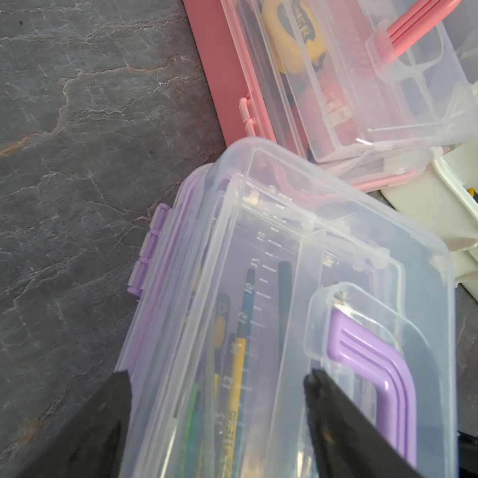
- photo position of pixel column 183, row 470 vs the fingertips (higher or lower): lower
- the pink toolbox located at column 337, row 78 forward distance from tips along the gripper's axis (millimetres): 129
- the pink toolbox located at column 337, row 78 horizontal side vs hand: right
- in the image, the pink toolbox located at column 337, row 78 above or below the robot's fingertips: above
